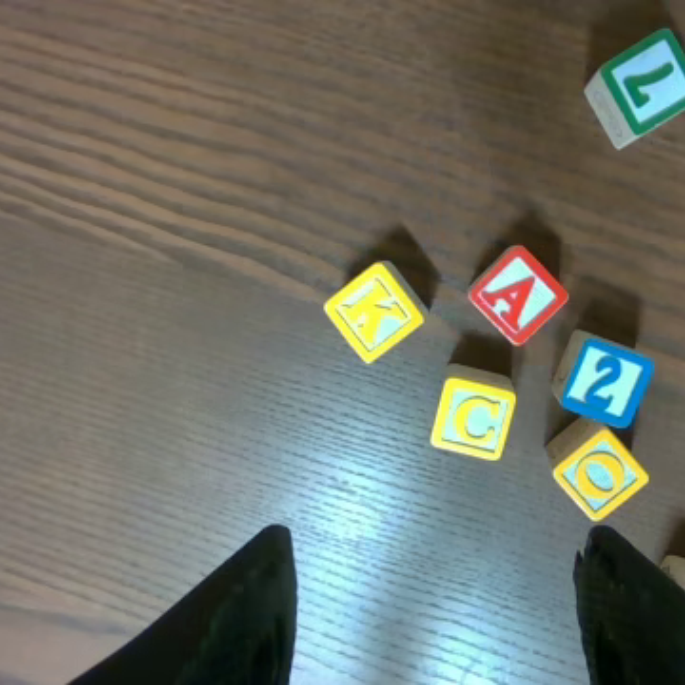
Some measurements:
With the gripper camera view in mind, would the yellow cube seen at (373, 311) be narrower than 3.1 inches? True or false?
true
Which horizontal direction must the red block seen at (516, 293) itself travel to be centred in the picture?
left
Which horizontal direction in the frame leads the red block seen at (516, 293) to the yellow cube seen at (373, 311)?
left
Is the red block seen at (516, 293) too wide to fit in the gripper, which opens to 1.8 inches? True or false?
false
